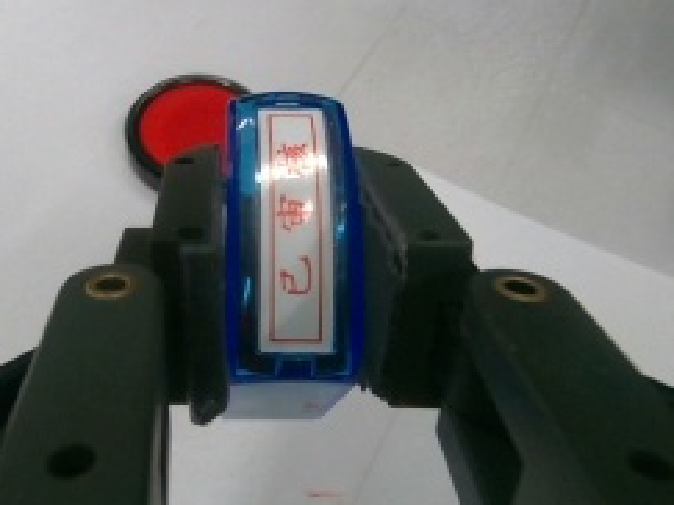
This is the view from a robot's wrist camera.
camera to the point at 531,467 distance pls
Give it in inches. It's about 2.6 inches away.
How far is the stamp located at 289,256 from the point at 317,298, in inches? About 0.3 inches.
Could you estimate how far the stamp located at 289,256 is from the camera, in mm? 98 millimetres from the camera.
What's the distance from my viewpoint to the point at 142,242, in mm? The point at 142,242 sits about 92 millimetres away.
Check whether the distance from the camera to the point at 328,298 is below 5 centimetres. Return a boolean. False
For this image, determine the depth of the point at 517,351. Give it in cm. It's about 7.1 centimetres away.
